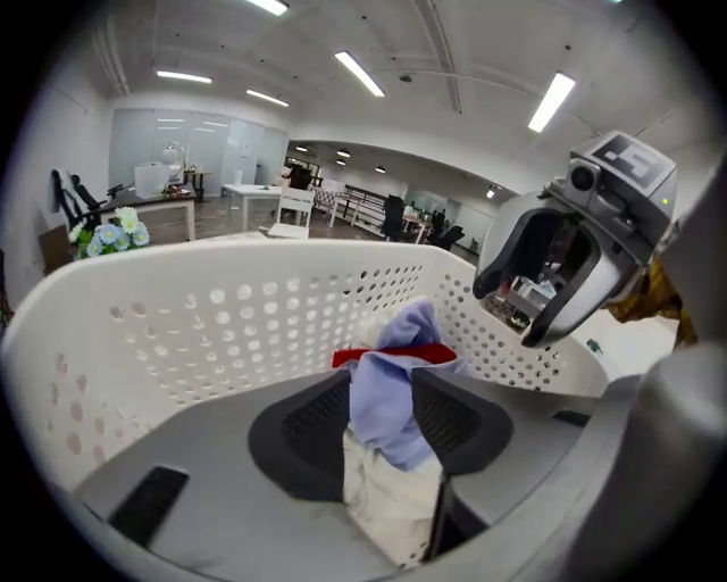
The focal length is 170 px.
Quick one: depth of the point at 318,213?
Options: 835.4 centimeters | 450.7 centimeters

450.7 centimeters

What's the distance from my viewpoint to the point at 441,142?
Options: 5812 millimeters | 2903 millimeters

2903 millimeters

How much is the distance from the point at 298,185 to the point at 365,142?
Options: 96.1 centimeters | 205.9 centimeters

205.9 centimeters

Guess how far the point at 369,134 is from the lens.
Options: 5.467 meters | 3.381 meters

3.381 meters

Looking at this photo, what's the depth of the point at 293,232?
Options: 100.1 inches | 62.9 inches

62.9 inches

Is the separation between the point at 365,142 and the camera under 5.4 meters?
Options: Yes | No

Yes

